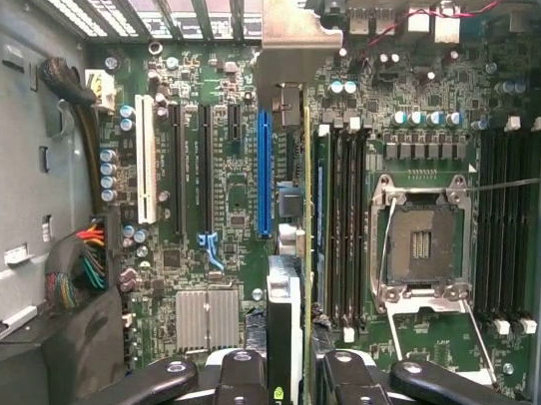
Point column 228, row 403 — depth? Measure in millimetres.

83 millimetres

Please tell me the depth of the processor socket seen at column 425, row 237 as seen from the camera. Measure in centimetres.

29.0 centimetres

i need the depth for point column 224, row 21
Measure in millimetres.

262 millimetres

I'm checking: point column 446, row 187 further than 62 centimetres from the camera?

no

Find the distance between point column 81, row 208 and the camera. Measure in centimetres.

25.7 centimetres

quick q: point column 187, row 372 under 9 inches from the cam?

yes

